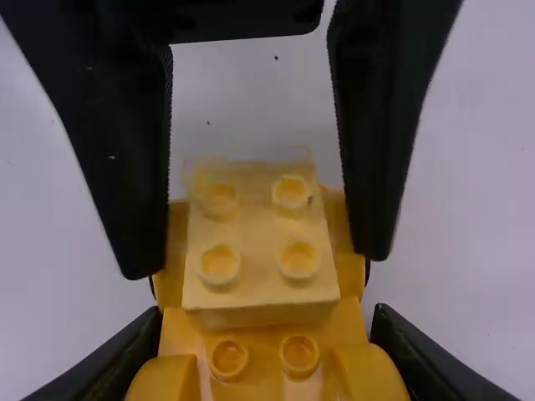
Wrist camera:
How far must the end effector travel sideways and vertically to aim directly at the yellow block seen at (285,280)?
Right: 0.003 m, up: 0.026 m.

Report the depth value at the yellow block seen at (285,280).
0.072 m.

